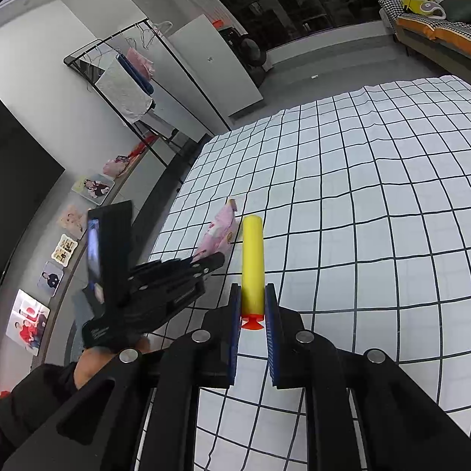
Looking at this photo's reflection in a mirror, which side of the picture is the clothes rack at column 105, row 98 on, left or right? Return JSON.
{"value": "right"}
If the hand sits mid-frame, which side of it, left or right, has more room to spare because of the clothes rack at column 105, row 98? Return JSON.
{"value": "right"}
